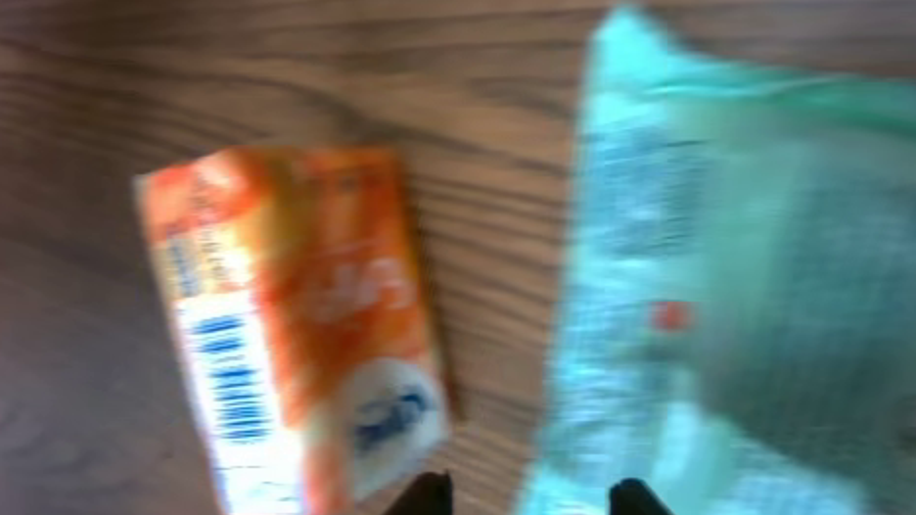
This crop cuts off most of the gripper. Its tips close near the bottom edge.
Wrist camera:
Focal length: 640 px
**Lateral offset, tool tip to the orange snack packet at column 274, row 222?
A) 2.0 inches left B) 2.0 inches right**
A

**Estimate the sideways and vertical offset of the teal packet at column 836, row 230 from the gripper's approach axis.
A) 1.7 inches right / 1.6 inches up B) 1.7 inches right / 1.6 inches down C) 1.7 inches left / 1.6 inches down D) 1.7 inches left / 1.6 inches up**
A

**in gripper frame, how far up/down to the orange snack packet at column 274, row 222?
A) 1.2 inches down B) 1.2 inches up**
B

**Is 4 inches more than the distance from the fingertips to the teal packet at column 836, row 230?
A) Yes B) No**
A

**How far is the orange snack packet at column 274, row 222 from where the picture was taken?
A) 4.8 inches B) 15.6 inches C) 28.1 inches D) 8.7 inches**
A

